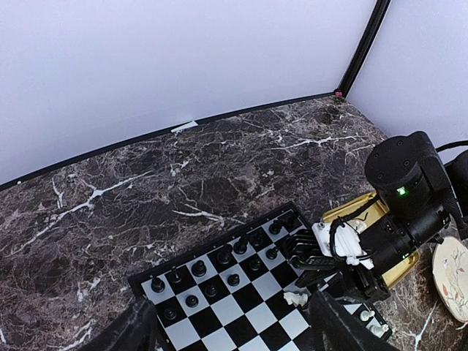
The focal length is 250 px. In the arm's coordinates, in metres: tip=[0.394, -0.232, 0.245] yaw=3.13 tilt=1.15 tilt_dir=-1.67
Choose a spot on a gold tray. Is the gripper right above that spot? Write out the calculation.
Gold tray: at (392, 277)
Spot straight below the gripper: (199, 341)
Offset right in the image ≈ 0.329 m
Offset up in the image ≈ 0.078 m
Image right, in the arm's axes = (cos(yaw), sin(yaw)) = (cos(3.13), sin(3.13)) = (-1.000, 0.012)
Image up, in the arm's axes = (-sin(yaw), cos(yaw)) = (-0.012, -1.000)
Move = offset right × image right + offset up × image up = 0.329 × (-1.000, 0.012) + 0.078 × (-0.012, -1.000) = (-0.330, -0.074) m
New position = tip + move = (0.394, -0.232) + (-0.330, -0.074) = (0.064, -0.306) m
Distance to move = √((-0.330)² + (-0.074)²) = 0.338 m
Lined up (within 0.02 m)? 0.338 ≥ 0.02, so no
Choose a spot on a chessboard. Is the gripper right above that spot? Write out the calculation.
Chessboard: at (216, 295)
Spot straight below the gripper: (199, 341)
Offset right in the image ≈ 0.019 m
Offset up in the image ≈ 0.060 m
Image right, in the arm's axes = (cos(yaw), sin(yaw)) = (cos(3.13), sin(3.13)) = (-1.000, 0.012)
Image up, in the arm's axes = (-sin(yaw), cos(yaw)) = (-0.012, -1.000)
Move = offset right × image right + offset up × image up = 0.019 × (-1.000, 0.012) + 0.060 × (-0.012, -1.000) = (-0.020, -0.060) m
New position = tip + move = (0.394, -0.232) + (-0.020, -0.060) = (0.374, -0.292) m
Distance to move = √((-0.020)² + (-0.060)²) = 0.063 m
Lined up (within 0.02 m)? 0.063 ≥ 0.02, so no
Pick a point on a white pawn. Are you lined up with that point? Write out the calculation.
White pawn: at (366, 314)
Spot straight below the gripper: (199, 341)
Offset right in the image ≈ 0.238 m
Offset up in the image ≈ 0.019 m
Image right, in the arm's axes = (cos(yaw), sin(yaw)) = (cos(3.13), sin(3.13)) = (-1.000, 0.012)
Image up, in the arm's axes = (-sin(yaw), cos(yaw)) = (-0.012, -1.000)
Move = offset right × image right + offset up × image up = 0.238 × (-1.000, 0.012) + 0.019 × (-0.012, -1.000) = (-0.238, -0.016) m
New position = tip + move = (0.394, -0.232) + (-0.238, -0.016) = (0.156, -0.248) m
Distance to move = √((-0.238)² + (-0.016)²) = 0.239 m
Lined up (within 0.02 m)? 0.239 ≥ 0.02, so no
